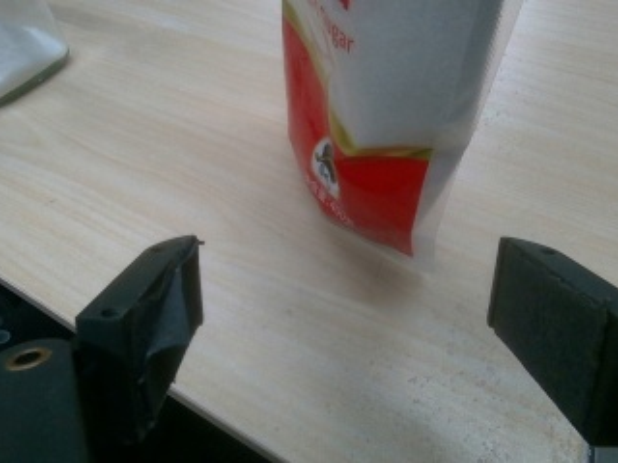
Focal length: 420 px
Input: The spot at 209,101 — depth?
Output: about 23.6 centimeters
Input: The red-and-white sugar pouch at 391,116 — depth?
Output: about 10.9 centimeters
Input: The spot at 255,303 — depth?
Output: about 15.8 centimeters
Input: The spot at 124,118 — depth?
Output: about 22.9 centimeters
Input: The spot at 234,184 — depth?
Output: about 19.6 centimeters
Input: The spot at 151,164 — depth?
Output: about 20.6 centimeters
